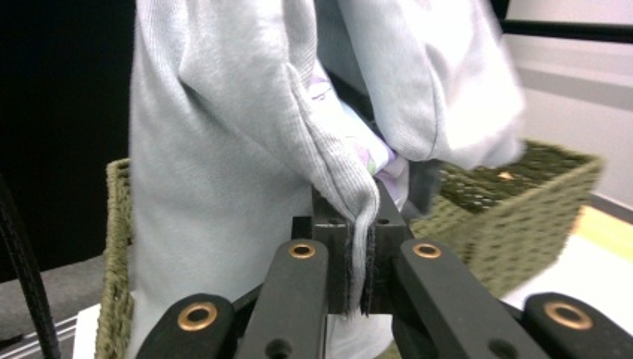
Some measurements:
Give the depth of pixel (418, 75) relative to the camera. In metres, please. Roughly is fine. 0.14 metres
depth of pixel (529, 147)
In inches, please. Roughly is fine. 12 inches
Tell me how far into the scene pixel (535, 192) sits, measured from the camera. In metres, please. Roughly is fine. 0.23 metres
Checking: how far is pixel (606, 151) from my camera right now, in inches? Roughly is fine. 47 inches
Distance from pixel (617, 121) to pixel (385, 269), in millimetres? 1501 millimetres
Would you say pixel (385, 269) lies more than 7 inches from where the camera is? No
